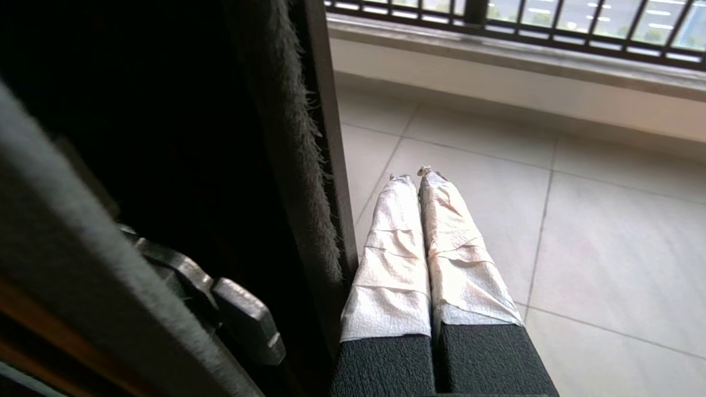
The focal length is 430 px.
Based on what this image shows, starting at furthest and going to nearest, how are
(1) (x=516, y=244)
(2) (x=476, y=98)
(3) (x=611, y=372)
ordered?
1. (2) (x=476, y=98)
2. (1) (x=516, y=244)
3. (3) (x=611, y=372)

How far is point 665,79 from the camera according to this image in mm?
1422

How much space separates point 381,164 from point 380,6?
63.7 cm

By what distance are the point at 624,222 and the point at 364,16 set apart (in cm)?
124.9

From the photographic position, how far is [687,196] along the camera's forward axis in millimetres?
1441

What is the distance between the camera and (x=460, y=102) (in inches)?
71.16

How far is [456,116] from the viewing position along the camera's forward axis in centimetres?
180.0

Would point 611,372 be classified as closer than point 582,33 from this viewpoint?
Yes

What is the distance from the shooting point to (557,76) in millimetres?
1553

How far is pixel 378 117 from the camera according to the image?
1828mm

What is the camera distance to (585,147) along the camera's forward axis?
5.334 ft

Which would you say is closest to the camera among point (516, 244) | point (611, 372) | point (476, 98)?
point (611, 372)

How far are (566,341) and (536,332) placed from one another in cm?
8.1

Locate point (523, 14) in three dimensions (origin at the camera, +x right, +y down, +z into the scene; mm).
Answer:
(627, -678, 1566)

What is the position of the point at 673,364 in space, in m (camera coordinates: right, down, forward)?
(0.869, 0.450, 1.087)

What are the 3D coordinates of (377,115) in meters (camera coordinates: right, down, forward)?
(0.105, -0.348, 1.835)

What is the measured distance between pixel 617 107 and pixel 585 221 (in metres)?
0.487

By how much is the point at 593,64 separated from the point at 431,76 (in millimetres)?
604

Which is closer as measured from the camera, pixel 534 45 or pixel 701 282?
pixel 701 282

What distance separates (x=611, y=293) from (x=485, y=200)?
1.610 ft

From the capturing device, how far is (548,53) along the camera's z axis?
155.5 centimetres

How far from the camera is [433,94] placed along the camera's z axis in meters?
1.837
